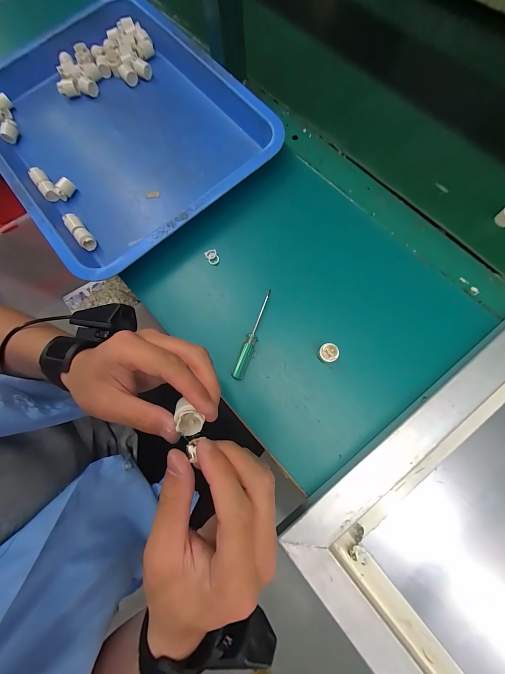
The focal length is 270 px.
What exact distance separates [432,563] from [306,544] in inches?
5.15

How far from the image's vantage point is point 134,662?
0.763 feet

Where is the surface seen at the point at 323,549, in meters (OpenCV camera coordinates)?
(0.069, 0.207, 0.262)

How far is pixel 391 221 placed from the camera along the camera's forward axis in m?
0.36

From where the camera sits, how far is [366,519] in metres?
0.28

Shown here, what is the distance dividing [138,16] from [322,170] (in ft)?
1.37

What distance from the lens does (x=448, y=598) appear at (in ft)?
0.87

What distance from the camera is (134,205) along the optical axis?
58.2 centimetres

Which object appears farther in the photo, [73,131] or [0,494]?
[73,131]

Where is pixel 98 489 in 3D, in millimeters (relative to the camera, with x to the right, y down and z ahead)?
(-179, 177, 311)

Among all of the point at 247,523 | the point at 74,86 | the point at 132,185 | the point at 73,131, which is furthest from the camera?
the point at 132,185

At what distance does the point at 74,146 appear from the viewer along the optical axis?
1.628 ft

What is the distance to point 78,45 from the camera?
0.43 metres

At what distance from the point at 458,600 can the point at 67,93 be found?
0.85m

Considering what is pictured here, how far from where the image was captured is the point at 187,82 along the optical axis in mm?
432

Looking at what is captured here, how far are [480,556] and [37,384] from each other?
19.77 inches

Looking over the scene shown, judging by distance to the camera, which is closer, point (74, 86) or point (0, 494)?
point (0, 494)

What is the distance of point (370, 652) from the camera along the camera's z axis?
0.24m

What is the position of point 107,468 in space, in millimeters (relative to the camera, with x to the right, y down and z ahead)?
(-177, 160, 328)

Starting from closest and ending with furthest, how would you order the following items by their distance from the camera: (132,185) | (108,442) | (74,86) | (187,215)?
(187,215) → (108,442) → (74,86) → (132,185)

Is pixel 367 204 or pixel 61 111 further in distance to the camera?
pixel 61 111

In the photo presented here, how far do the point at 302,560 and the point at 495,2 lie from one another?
833mm

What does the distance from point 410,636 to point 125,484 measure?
338 millimetres
